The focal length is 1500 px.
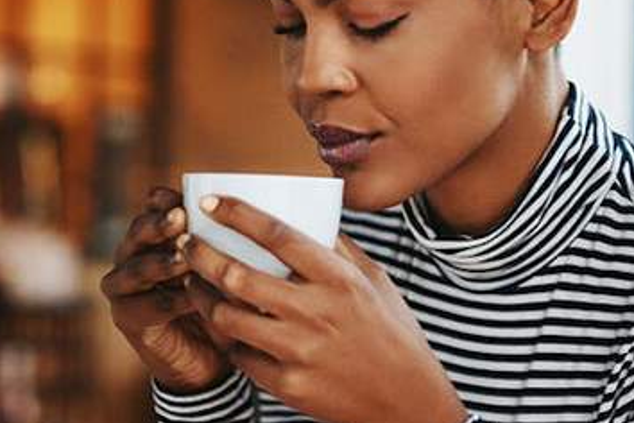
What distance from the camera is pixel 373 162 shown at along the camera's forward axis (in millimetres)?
1058

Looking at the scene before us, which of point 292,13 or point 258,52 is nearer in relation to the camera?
point 292,13

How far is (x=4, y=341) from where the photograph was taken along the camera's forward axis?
5.33 m

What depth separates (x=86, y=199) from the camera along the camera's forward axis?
7571 millimetres

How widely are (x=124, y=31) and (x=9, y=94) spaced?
39.9 inches

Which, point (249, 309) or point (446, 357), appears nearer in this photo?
point (249, 309)

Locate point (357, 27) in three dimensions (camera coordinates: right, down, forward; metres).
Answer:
(0.03, -0.13, 1.04)

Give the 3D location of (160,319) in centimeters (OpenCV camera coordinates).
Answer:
(-11, 8, 105)

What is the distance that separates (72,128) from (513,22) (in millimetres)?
6611

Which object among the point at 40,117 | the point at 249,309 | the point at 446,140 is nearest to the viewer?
the point at 249,309

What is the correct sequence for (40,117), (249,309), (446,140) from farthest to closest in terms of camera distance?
(40,117)
(446,140)
(249,309)

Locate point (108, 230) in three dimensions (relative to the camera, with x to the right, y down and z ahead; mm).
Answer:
(-930, 85, 6719)

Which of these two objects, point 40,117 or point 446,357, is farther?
point 40,117

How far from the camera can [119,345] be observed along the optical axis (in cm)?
620

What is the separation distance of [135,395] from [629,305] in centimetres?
556

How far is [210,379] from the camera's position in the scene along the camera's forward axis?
1.13 m

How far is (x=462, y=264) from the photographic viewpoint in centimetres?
120

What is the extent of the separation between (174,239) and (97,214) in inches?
258

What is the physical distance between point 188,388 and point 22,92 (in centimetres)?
610

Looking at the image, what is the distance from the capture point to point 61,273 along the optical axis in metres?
5.51

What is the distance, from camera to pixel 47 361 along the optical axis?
18.6 ft

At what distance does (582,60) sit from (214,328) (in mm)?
893

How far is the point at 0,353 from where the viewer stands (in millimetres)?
5255
